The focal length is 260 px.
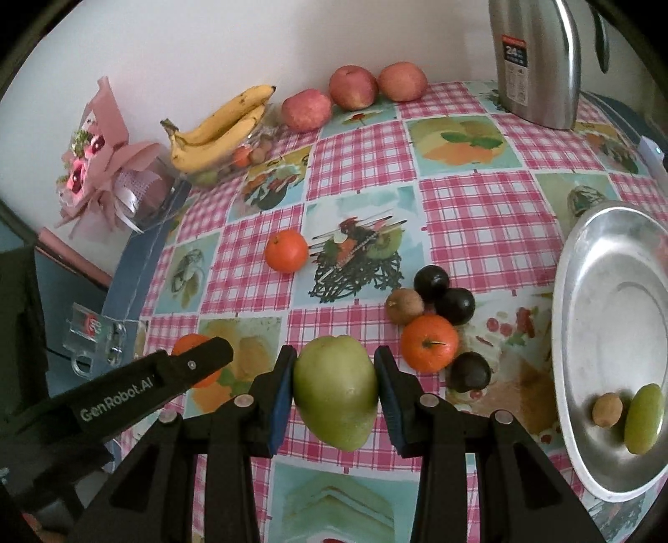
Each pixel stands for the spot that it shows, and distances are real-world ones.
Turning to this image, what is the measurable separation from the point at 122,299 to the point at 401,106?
1.965 feet

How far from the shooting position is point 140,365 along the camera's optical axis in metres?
0.071

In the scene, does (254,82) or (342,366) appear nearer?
(342,366)

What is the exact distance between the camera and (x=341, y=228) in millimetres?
235

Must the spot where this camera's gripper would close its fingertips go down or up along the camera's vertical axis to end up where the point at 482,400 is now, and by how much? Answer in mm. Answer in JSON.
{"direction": "down", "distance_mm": 37}

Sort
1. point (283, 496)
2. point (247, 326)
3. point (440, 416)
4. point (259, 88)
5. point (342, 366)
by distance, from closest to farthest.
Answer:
point (440, 416), point (342, 366), point (283, 496), point (247, 326), point (259, 88)

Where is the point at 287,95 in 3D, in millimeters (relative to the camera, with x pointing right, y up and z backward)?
(-80, 334, -348)

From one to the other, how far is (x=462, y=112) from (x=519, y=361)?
0.302 meters

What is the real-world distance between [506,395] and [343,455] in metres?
0.117

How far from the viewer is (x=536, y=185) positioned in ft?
0.560

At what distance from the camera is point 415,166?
0.759ft

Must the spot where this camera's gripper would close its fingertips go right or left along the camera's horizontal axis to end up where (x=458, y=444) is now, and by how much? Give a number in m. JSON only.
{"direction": "right", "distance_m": 0.034}

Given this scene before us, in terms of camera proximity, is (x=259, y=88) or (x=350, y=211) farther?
(x=259, y=88)

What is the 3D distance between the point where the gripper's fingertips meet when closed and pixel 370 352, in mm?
56

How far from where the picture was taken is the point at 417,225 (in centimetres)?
20.4

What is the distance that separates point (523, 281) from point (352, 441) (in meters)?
0.159

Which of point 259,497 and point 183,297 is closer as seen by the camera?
point 259,497

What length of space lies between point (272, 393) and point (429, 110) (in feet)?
1.191

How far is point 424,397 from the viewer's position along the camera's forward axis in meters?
0.077

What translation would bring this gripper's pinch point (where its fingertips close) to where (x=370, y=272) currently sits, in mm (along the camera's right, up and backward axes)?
(29, 48, -75)

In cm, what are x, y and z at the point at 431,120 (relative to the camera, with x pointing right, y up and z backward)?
(12.3, 20.9, -25.4)

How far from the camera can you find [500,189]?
185mm

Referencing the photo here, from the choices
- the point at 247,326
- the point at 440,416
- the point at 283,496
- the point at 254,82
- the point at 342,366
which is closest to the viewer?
the point at 440,416

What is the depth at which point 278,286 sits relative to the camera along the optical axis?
23.5cm

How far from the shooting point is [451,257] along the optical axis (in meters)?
0.182

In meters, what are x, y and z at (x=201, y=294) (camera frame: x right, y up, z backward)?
(-0.157, -0.009, -0.277)

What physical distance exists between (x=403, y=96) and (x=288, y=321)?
34.1 centimetres
